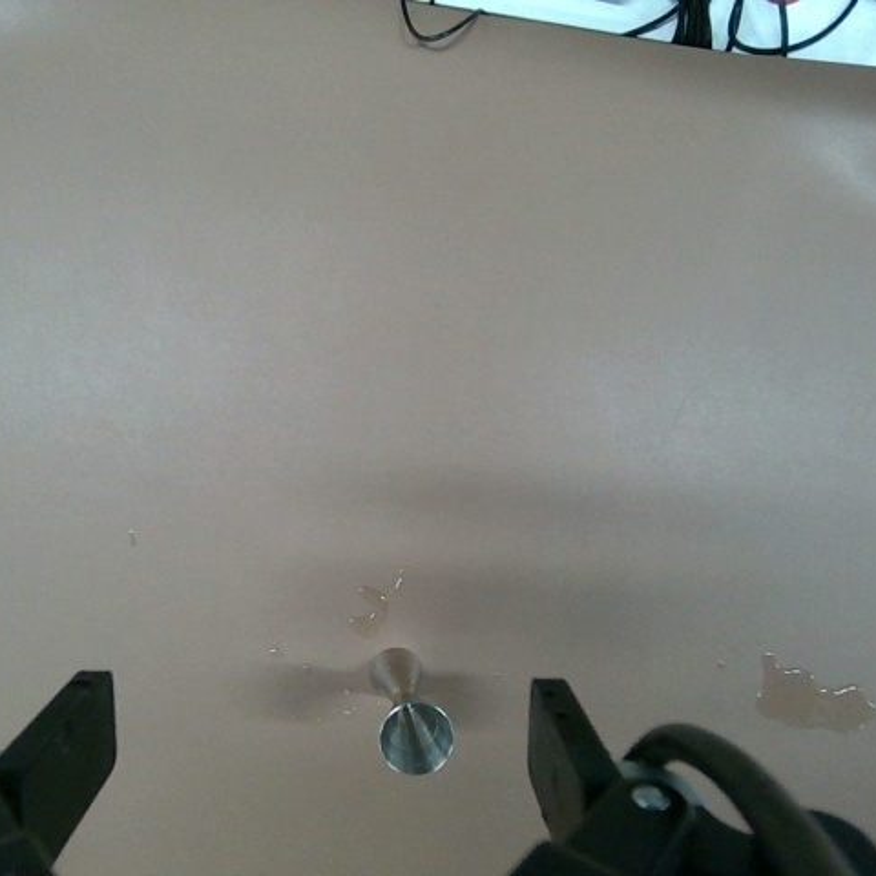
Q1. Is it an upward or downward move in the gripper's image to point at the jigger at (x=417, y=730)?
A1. down

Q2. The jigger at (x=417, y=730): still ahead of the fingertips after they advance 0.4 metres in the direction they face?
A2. no

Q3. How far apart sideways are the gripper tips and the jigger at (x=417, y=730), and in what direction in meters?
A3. right 0.043 metres

